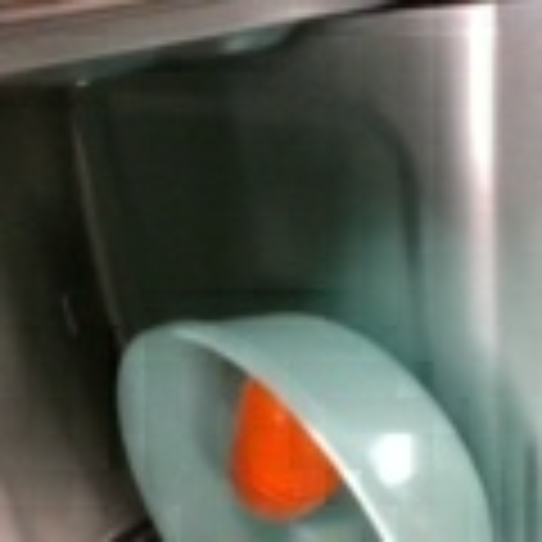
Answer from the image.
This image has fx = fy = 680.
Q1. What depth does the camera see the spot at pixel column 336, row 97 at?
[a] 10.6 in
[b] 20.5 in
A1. [a] 10.6 in

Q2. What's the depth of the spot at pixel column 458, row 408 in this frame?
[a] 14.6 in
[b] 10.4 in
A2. [b] 10.4 in

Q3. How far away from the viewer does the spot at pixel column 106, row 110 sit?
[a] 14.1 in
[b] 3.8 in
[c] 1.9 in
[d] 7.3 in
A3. [a] 14.1 in

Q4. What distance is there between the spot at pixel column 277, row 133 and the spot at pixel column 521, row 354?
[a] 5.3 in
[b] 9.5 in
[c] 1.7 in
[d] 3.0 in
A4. [a] 5.3 in

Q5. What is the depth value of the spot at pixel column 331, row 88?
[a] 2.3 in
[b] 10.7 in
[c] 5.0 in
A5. [b] 10.7 in

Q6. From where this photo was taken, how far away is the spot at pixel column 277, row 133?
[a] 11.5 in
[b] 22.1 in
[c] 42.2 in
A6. [a] 11.5 in

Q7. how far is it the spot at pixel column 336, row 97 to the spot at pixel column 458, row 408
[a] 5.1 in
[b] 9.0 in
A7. [a] 5.1 in

